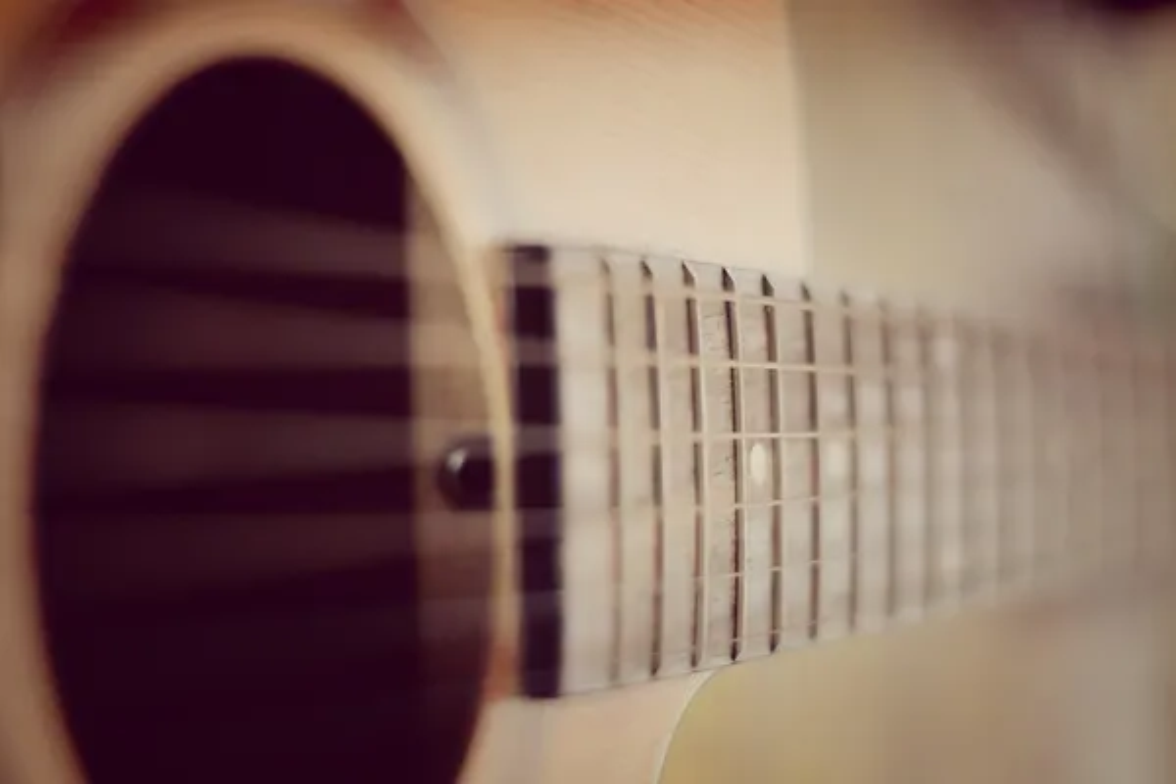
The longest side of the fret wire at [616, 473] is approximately 5.5cm.
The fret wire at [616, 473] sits 24.6cm from the camera.
